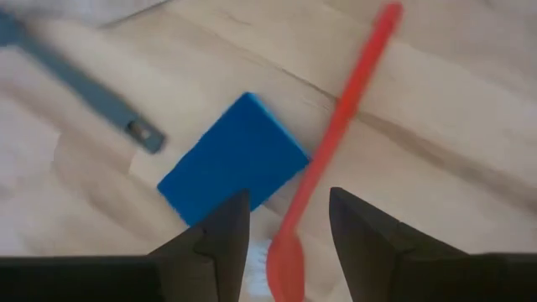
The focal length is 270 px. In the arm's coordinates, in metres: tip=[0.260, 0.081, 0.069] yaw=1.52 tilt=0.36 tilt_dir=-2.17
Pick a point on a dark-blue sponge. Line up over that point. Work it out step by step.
Dark-blue sponge: pixel (232, 159)
Where the gripper would land: (317, 163)
Offset right in the picture ≈ -0.060 m
Offset up in the picture ≈ -0.001 m
Picture right, in the arm's axes = (cos(yaw), sin(yaw)) = (cos(1.52), sin(1.52)) = (0.051, 0.999)
Picture up, in the arm's axes = (-sin(yaw), cos(yaw)) = (-0.999, 0.051)
Move = offset right × picture right + offset up × picture up = -0.060 × (0.051, 0.999) + (-0.001) × (-0.999, 0.051) = (-0.002, -0.060) m
Goal = tip + move = (0.260, 0.081) + (-0.002, -0.060) = (0.258, 0.021) m
Distance to move = √((-0.002)² + (-0.060)²) = 0.060 m
Lined up to begin with (within 0.02 m)? 0.060 ≥ 0.02, so no
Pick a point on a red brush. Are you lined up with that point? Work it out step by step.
Red brush: pixel (341, 126)
Where the gripper would land: (317, 163)
Offset right in the picture ≈ 0.013 m
Offset up in the picture ≈ 0.024 m
Picture right, in the arm's axes = (cos(yaw), sin(yaw)) = (cos(1.52), sin(1.52)) = (0.051, 0.999)
Picture up, in the arm's axes = (-sin(yaw), cos(yaw)) = (-0.999, 0.051)
Move = offset right × picture right + offset up × picture up = 0.013 × (0.051, 0.999) + 0.024 × (-0.999, 0.051) = (-0.023, 0.014) m
Goal = tip + move = (0.260, 0.081) + (-0.023, 0.014) = (0.237, 0.095) m
Distance to move = √((-0.023)² + 0.014²) = 0.027 m
Lined up (within 0.02 m)? 0.027 ≥ 0.02, so no
